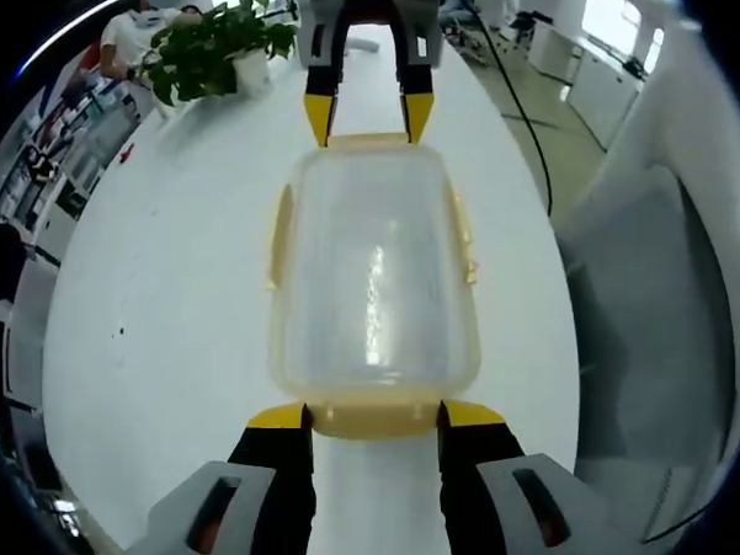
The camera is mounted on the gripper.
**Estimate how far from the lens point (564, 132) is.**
1519 mm.

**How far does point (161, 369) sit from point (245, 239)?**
197 mm.

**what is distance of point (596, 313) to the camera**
217 mm.

